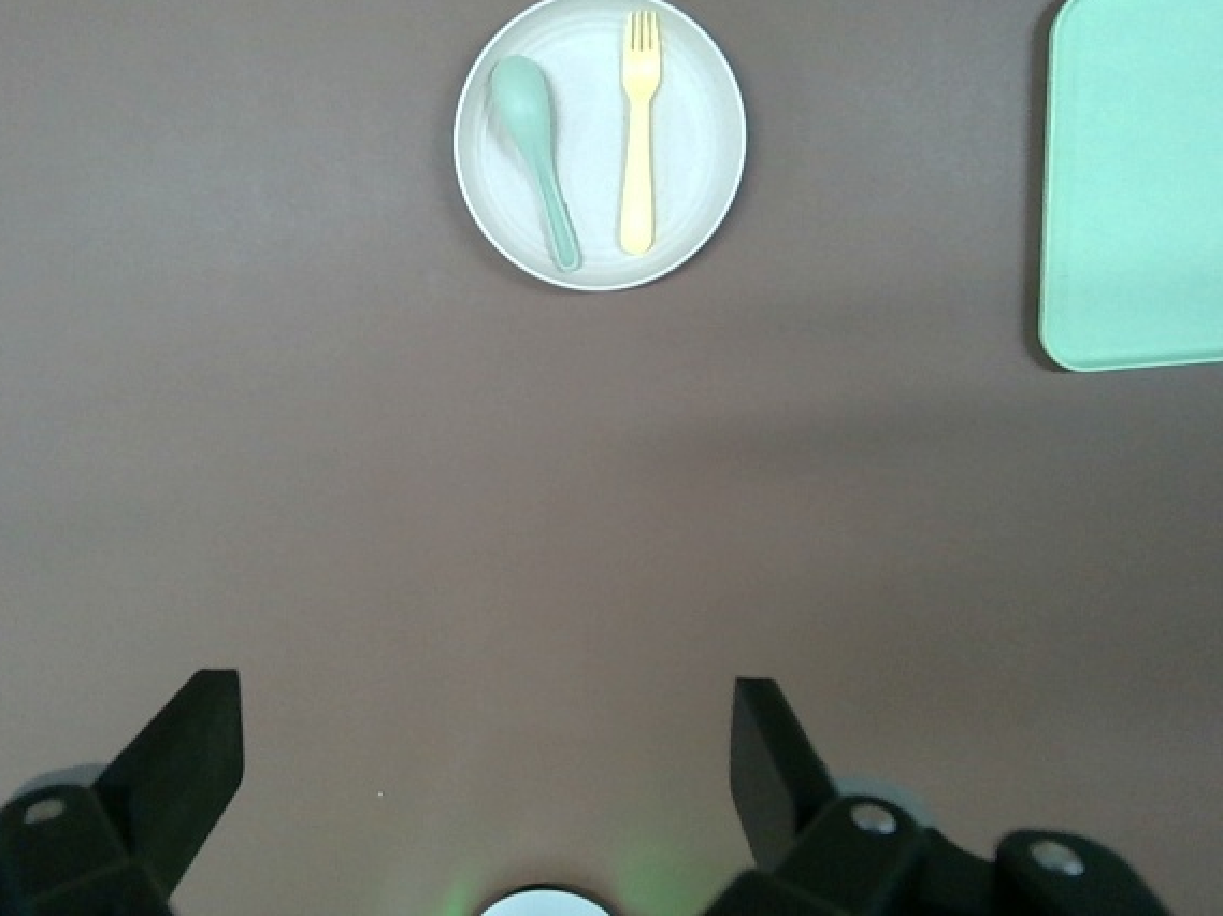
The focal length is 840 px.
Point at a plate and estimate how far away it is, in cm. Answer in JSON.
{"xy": [699, 99], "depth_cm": 57.8}
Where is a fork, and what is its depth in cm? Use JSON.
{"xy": [639, 132], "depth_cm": 57.9}
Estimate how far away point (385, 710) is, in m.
0.678
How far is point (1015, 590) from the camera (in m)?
0.643
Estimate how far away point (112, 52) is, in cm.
58.6
